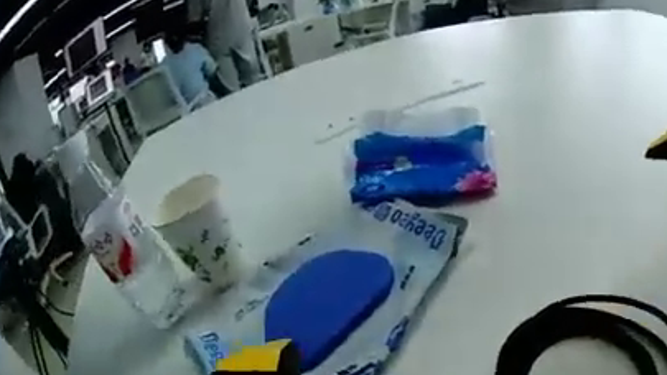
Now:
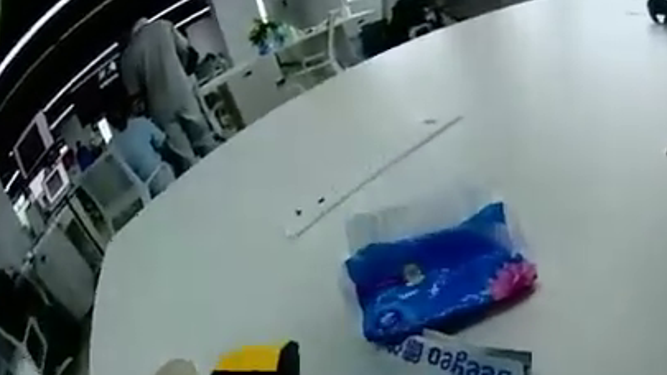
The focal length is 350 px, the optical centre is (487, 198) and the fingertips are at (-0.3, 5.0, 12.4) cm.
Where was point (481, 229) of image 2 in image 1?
[463, 143]
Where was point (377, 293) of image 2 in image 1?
[371, 171]
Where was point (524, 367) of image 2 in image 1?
[457, 230]
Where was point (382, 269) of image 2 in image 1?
[380, 154]
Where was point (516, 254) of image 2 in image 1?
[485, 164]
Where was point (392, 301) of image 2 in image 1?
[380, 177]
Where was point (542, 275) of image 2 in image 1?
[501, 185]
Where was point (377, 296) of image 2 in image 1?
[370, 173]
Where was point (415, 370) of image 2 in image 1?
[380, 226]
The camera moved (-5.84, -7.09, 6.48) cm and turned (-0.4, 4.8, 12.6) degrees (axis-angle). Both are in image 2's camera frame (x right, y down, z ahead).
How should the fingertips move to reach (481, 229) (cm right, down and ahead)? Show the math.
Same point in image 1: (463, 143)
Lens distortion: small
Corrected for the turn = (463, 143) rotated by (0.4, -4.8, -12.6) degrees = (422, 150)
Parallax in y = 150 - 229 = -79 px
Pixels from centre = 150 - 198 = -48 px
Depth = (focal length * move down - pixels from centre * move ahead) / parallax = (350 * (-7.09) - (-48) * 6.48) / (-79) = (-2481.5 - (-311.04)) / (-79) = -2170.46 / (-79) = 27.5 cm
Right of the camera = (x - centre x) * depth / focal length = (481 - 487) * 27.5 / 350 = -0.5 cm
Down from the camera = (y - centre y) * depth / focal length = (229 - 198) * 27.5 / 350 = 2.4 cm
From the fingertips = (right, down, depth) - fingertips = (-0.5, 2.4, 27.5) - (-0.3, 5.0, 12.4) = (-0.2, -2.6, 15.1) cm
If I closed now, would that point be between the fingertips? no
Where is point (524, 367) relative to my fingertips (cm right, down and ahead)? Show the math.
Same point in image 1: (457, 230)
Lens distortion: too large to triangulate
Depth by eye: about 18.6 cm
Right of the camera: about 2.2 cm
Down from the camera: about 9.9 cm
From the fingertips = (right, down, depth) - fingertips = (2.2, 9.9, 18.6) - (-0.3, 5.0, 12.4) = (2.5, 4.9, 6.2) cm
If I closed now, would that point be between the fingertips? no
